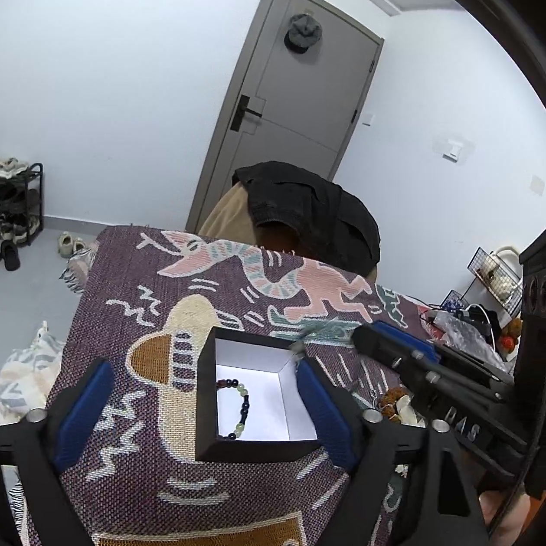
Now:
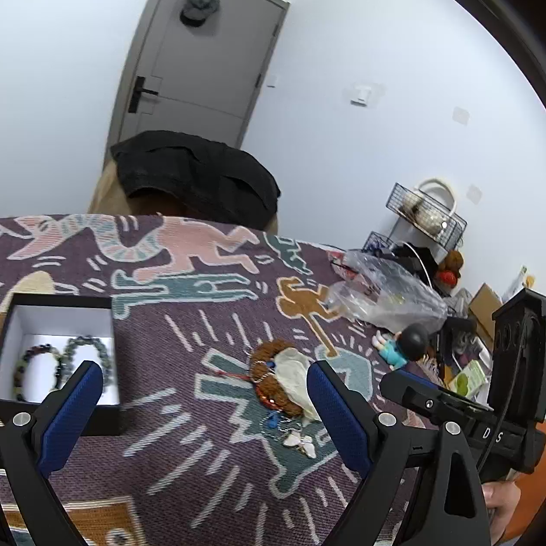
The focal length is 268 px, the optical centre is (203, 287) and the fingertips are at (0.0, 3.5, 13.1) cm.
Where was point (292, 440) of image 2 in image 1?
[399, 468]
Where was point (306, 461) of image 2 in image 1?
[405, 485]
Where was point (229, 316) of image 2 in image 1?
[358, 362]
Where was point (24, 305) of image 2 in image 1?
[221, 339]
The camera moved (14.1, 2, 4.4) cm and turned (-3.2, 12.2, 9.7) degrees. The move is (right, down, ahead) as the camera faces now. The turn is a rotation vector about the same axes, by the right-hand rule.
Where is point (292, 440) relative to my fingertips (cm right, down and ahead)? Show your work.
In image 1: (399, 468)
Lens distortion: too large to triangulate
Depth ~ 22.4 cm
Right of the camera ~ 8.9 cm
Down from the camera ~ 15.2 cm
Offset = (right, down, depth) - fingertips = (8.9, 15.2, 22.4) - (0.0, 3.5, 13.1) = (8.9, 11.7, 9.3) cm
Would closing now pinch that exact spot? no
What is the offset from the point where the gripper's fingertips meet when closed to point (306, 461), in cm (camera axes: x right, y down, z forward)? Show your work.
In image 1: (405, 485)
Lens distortion: too large to triangulate
Depth ~ 21.2 cm
Right of the camera ~ 10.4 cm
Down from the camera ~ 17.5 cm
Offset = (right, down, depth) - fingertips = (10.4, 17.5, 21.2) - (0.0, 3.5, 13.1) = (10.4, 14.0, 8.1) cm
Would closing now pinch that exact spot? no
